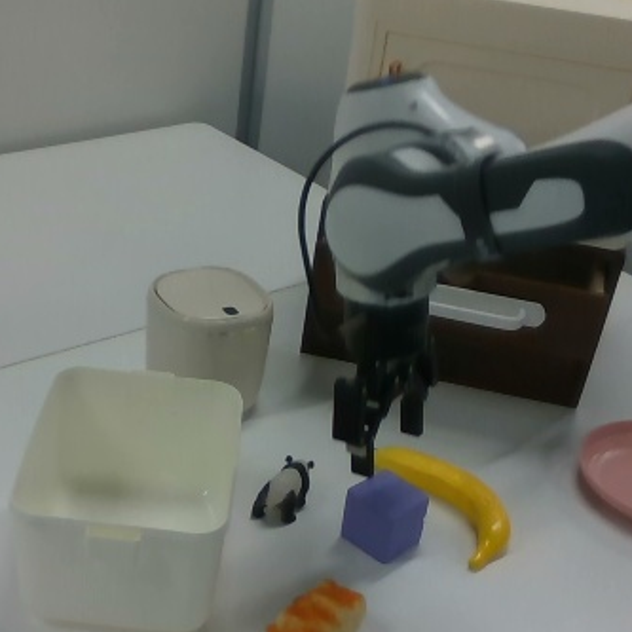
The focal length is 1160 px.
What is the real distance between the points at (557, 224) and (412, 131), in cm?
21.1
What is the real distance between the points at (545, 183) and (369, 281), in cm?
16.8
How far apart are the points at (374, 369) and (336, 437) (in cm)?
6.9
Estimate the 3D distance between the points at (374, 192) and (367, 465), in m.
0.312
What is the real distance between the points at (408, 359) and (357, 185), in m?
0.269
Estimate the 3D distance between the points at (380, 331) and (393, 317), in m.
0.017
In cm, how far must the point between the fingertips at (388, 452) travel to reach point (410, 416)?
4.7
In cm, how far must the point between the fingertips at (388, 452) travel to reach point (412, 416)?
4.7
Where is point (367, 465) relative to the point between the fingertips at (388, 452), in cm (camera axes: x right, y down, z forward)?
-2.5, 1.0, -4.3
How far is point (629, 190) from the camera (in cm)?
70.0
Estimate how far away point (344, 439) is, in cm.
102.5
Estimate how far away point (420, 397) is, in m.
1.101
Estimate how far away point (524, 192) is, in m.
0.742
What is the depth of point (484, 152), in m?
0.868
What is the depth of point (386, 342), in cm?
100.4
